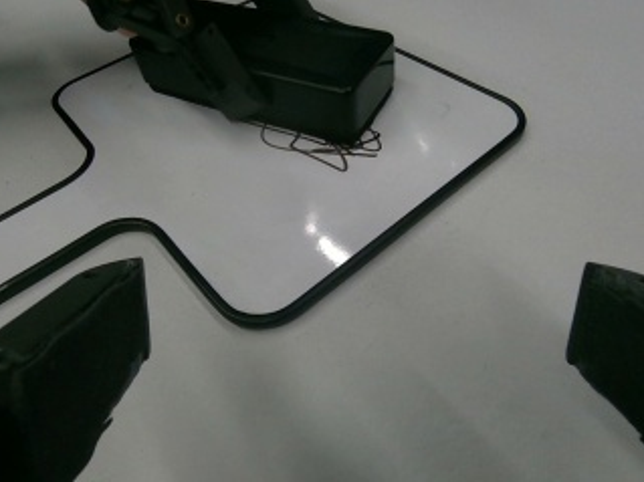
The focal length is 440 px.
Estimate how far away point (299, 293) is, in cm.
15.1
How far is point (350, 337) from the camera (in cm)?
14.2
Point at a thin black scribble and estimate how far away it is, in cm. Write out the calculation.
Pixel: (332, 154)
Edge pixels: (270, 145), (379, 151)
Apparent span = sqrt((379 - 270)**2 + (151 - 145)**2) = 109 px
Physical span ~ 4.9 cm
Depth = focal length * physical span / apparent span = 440 * 4.9 / 109 = 19.8 cm
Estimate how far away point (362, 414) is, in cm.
12.7
